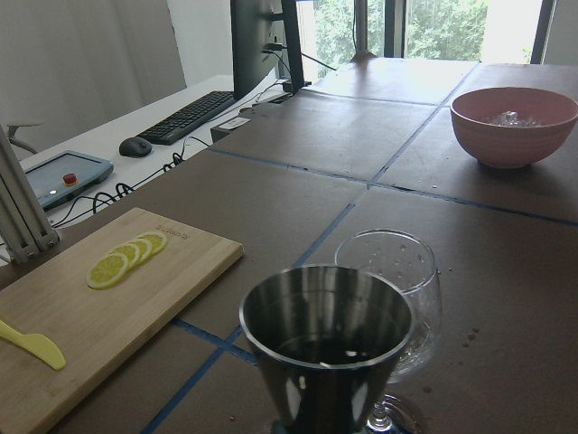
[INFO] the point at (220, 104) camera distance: 148.0 centimetres
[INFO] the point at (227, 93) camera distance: 159.3 centimetres
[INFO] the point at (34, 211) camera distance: 62.1 centimetres
